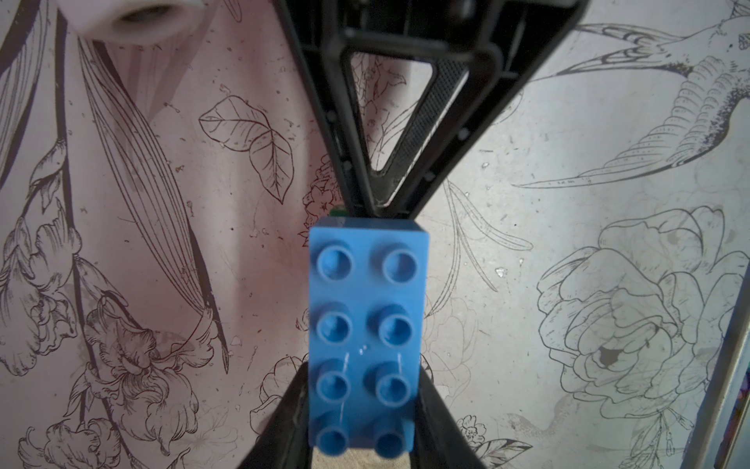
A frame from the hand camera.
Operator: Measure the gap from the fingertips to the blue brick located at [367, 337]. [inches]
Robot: I estimate 1.1 in.
